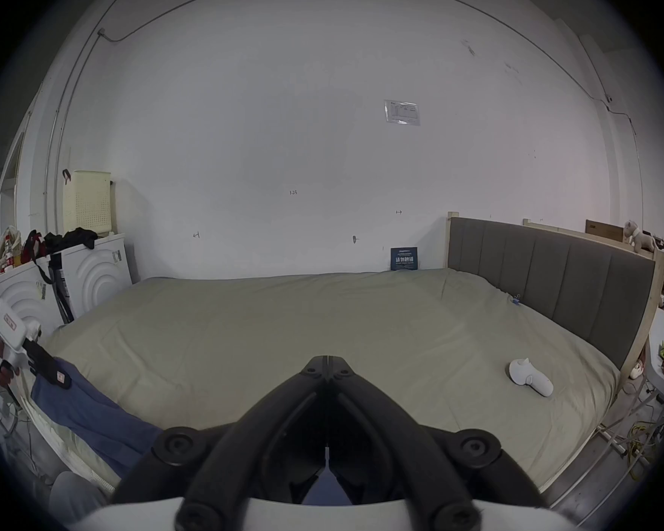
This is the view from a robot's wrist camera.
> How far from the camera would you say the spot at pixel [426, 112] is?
Close to 1.040m.
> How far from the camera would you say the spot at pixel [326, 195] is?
Close to 1.148m.
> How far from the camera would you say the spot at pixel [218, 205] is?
Close to 1.122m.
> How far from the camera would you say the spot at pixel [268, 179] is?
Close to 1.108m.
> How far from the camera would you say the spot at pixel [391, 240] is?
Close to 1.229m.
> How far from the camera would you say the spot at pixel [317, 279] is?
Close to 1.074m.
